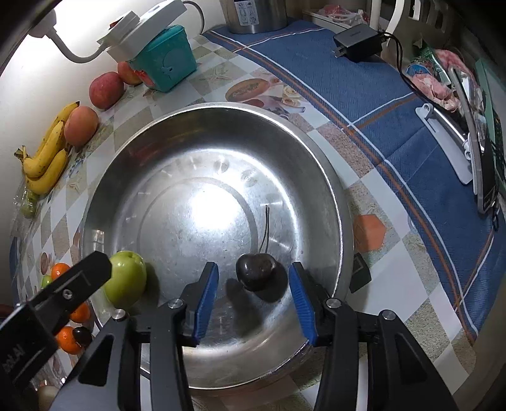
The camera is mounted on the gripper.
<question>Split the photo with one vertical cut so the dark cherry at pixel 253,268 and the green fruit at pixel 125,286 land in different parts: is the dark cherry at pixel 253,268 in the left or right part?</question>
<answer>right</answer>
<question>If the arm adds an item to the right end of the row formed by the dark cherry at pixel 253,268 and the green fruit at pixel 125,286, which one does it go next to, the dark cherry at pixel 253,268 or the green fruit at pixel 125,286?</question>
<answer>the dark cherry</answer>
